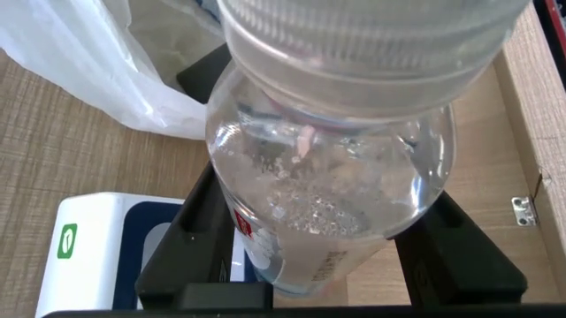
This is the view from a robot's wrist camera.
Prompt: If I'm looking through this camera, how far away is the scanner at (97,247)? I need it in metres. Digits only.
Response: 0.183

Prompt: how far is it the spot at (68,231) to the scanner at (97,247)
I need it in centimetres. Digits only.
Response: 3.0

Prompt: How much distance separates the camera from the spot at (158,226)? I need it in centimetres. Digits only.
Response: 21.1

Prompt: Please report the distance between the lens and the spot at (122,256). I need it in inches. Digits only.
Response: 7.5

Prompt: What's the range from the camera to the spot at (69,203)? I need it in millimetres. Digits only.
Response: 199

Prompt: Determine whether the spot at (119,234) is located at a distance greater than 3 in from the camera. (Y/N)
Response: Y

